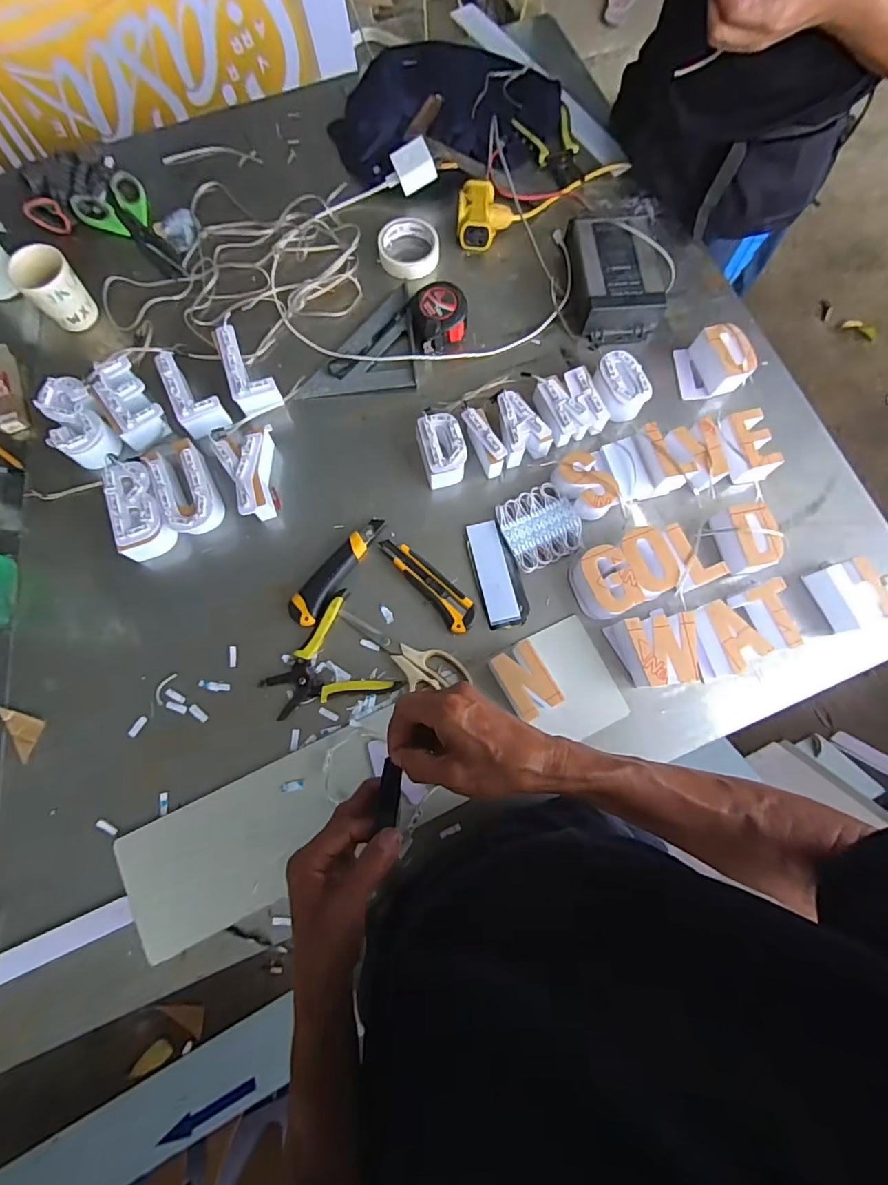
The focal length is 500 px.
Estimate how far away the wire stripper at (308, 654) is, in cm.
61.5
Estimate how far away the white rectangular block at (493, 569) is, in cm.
65.0
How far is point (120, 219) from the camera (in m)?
0.771
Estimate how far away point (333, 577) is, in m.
0.634
